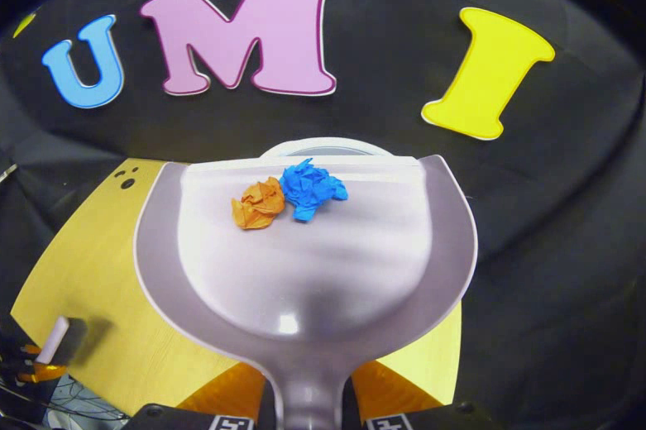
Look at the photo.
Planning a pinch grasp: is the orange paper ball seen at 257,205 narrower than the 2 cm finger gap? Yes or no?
no
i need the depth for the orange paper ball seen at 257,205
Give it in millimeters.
approximately 170 mm
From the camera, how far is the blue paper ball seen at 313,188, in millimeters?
approximately 166 mm
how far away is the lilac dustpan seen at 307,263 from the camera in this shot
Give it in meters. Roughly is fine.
approximately 0.16 m
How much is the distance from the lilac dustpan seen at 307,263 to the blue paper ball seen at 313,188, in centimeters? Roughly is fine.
approximately 5 cm
